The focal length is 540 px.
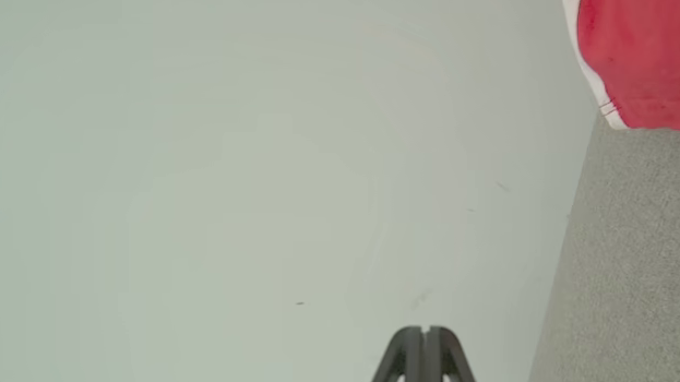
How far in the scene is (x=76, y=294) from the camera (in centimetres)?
60.5

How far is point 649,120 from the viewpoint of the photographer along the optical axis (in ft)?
0.663

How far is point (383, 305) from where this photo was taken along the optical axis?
599 millimetres

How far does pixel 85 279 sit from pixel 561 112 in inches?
20.69

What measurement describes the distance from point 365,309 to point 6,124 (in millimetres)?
390

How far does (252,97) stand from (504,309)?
0.356 meters

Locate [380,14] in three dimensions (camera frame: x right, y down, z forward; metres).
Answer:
(0.038, -0.160, 0.516)

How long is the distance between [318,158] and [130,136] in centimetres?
17.7

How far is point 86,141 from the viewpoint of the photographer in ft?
1.831

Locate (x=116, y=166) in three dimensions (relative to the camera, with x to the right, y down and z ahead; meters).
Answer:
(-0.215, -0.020, 0.565)

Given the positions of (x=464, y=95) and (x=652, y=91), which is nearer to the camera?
(x=652, y=91)

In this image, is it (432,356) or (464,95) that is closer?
(432,356)

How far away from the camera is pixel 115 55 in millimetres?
533

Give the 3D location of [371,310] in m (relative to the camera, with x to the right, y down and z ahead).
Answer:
(0.034, 0.138, 0.602)

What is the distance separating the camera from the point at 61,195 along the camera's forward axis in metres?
0.575

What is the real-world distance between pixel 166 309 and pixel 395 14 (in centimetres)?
39.1

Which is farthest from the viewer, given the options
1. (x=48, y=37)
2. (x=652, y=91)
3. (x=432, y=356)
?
(x=48, y=37)

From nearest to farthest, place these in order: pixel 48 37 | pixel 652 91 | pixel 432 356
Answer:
pixel 432 356, pixel 652 91, pixel 48 37

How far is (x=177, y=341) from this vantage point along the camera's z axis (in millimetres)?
619

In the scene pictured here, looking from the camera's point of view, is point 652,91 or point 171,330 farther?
point 171,330

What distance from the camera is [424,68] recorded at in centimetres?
52.7

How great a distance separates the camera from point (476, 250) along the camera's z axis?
575 mm

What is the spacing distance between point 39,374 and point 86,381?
0.165 feet
